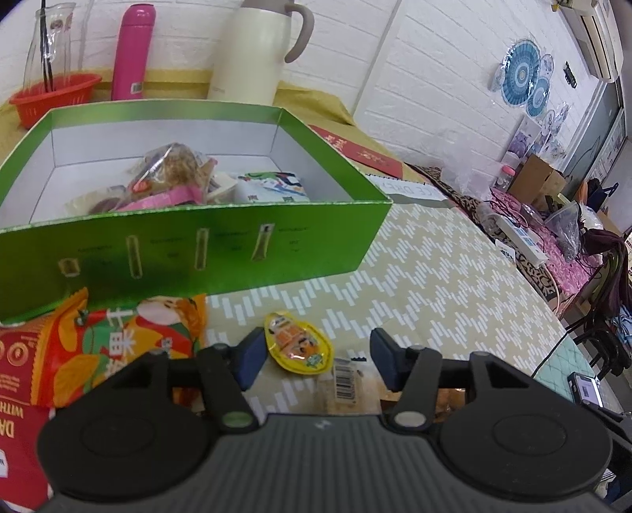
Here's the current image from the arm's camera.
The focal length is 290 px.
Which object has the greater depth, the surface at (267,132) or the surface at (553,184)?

the surface at (553,184)

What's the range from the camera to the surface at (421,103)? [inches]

30.2 inches

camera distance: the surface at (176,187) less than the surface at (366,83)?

yes

